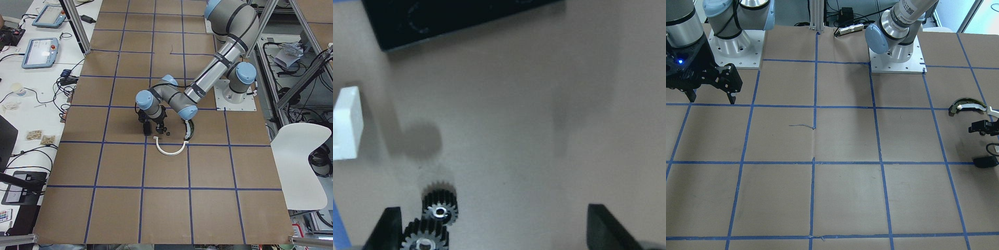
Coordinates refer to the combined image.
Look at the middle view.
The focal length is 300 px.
I need to move sideways to line up with the bearing gear located at (432,230), and the move is 0.033 meters to the left.
To point straight at the bearing gear located at (432,230), the robot's hand shifts in its camera picture down.
